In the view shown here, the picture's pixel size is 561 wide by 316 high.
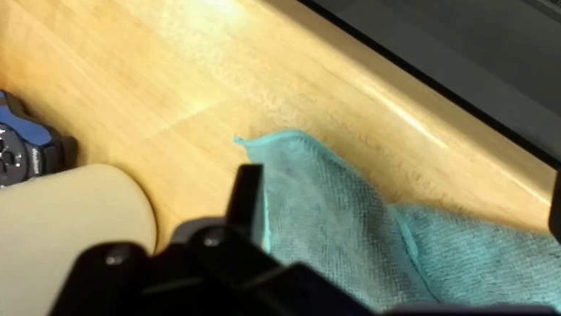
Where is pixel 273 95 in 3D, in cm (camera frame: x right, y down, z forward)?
(-0.4, -3.4, 28.8)

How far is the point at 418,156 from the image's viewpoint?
0.819ft

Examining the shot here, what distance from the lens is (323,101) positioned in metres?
0.271

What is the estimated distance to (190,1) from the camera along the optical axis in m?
0.303

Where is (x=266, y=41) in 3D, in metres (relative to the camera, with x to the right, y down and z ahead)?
(-0.008, -0.063, 0.281)

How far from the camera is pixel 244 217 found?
12.6cm

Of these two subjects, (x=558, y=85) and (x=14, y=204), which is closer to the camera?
(x=14, y=204)

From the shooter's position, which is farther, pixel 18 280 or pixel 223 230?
pixel 18 280

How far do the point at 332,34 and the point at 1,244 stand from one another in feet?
0.665

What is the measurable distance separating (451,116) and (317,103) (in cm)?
6.8

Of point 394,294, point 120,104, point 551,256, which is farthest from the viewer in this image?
point 120,104

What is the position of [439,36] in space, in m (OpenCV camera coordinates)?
(0.387, -0.295, 1.248)

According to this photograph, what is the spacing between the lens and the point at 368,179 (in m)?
0.268

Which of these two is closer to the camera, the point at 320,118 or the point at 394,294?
the point at 394,294

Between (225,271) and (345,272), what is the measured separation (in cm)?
16.7

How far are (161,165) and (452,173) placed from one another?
0.193m

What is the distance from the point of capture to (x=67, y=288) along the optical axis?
100mm

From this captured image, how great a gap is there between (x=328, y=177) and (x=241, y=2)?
109 mm

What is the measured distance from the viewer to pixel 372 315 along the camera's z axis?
0.282ft

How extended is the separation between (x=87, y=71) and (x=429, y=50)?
1.052 meters

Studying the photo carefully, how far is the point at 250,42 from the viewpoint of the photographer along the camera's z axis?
0.287 metres

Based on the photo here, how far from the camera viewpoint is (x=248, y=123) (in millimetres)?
303

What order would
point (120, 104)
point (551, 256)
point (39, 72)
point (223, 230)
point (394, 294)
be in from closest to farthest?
point (223, 230)
point (551, 256)
point (394, 294)
point (120, 104)
point (39, 72)
